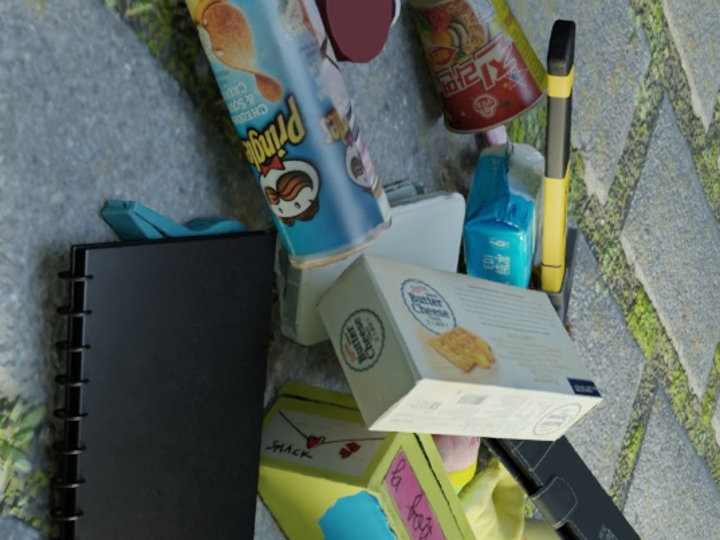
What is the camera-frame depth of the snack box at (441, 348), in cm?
86.6
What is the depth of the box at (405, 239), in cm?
95.0
